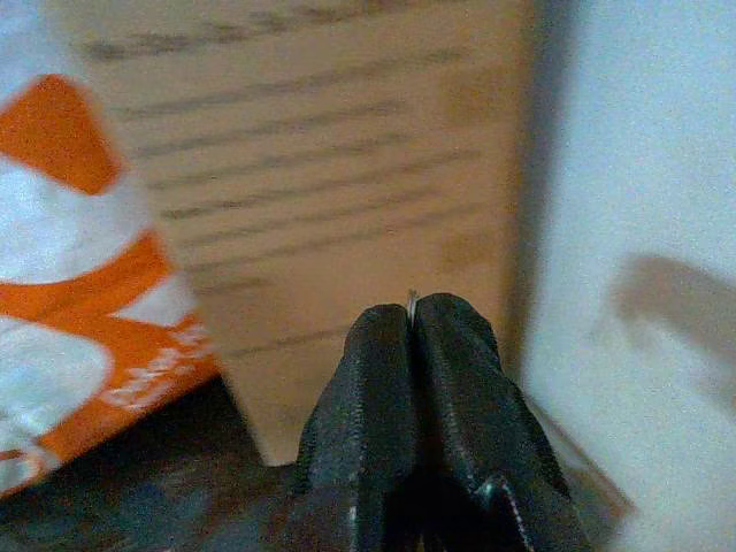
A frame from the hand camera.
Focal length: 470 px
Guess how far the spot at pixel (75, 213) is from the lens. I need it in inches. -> About 10.0 in.
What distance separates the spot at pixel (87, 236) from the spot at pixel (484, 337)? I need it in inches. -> About 10.1 in.
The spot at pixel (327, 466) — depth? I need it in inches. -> About 2.3 in.
